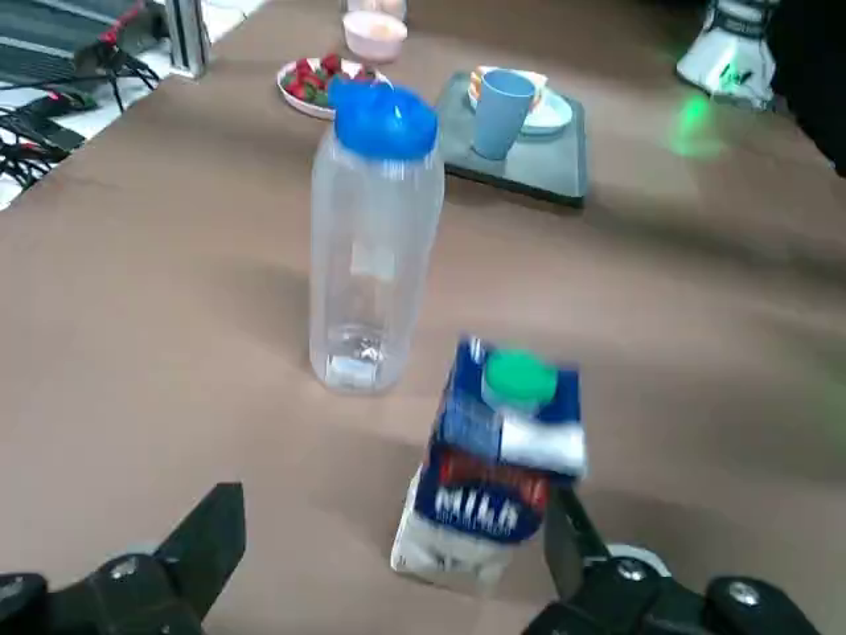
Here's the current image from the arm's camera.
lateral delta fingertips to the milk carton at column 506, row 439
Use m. Roughly 0.045 m to the right for the milk carton at column 506, row 439.
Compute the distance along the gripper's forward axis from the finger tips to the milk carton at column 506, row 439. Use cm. Roughly 8.3 cm ahead of the tips.
